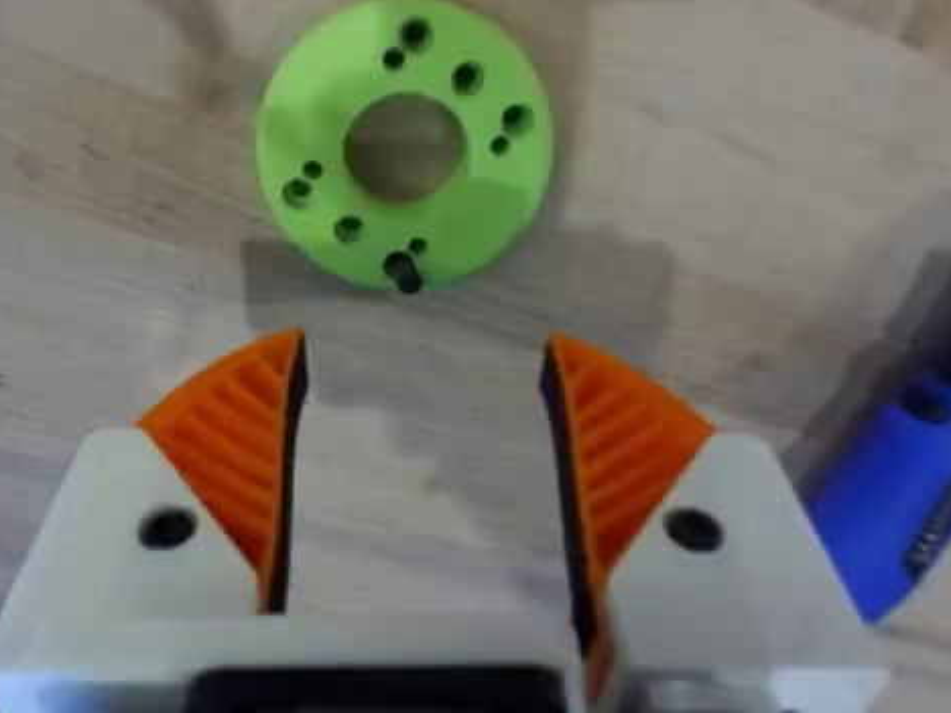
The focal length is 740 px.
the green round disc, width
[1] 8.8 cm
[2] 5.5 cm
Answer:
1
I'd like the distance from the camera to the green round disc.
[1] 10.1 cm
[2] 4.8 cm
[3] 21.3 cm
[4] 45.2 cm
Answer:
3
